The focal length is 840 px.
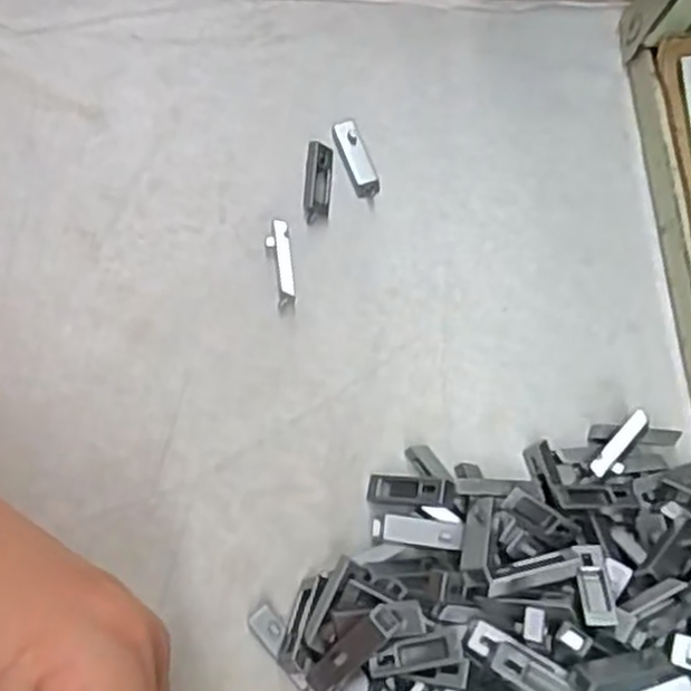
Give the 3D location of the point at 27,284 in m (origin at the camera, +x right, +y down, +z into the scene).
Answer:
(-0.096, -0.019, 0.247)

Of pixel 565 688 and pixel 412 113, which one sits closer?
pixel 565 688

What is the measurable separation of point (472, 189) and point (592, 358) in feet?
0.21

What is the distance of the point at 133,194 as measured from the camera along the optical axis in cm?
26.0

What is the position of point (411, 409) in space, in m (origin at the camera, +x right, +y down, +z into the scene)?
(0.019, 0.019, 0.253)

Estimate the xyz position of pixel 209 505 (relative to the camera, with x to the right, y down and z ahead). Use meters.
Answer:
(-0.039, 0.045, 0.237)

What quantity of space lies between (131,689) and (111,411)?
0.10 metres

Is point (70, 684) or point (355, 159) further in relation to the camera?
point (355, 159)

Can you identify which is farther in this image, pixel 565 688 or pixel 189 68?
pixel 189 68

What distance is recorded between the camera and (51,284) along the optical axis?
9.75 inches

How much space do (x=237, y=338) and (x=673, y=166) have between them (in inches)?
5.80

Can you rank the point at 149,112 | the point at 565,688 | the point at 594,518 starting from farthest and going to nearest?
1. the point at 149,112
2. the point at 594,518
3. the point at 565,688

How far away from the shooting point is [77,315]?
9.71 inches

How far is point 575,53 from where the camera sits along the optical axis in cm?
29.4

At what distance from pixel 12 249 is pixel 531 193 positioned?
0.542ft

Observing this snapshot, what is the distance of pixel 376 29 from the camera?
286mm

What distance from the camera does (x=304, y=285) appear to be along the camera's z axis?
260mm

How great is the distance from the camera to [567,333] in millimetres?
268

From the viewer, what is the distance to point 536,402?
10.20 inches

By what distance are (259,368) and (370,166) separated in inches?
3.01

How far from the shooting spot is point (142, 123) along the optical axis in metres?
0.27

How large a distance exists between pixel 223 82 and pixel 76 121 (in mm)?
50

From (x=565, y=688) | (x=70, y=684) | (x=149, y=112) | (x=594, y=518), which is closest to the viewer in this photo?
(x=70, y=684)
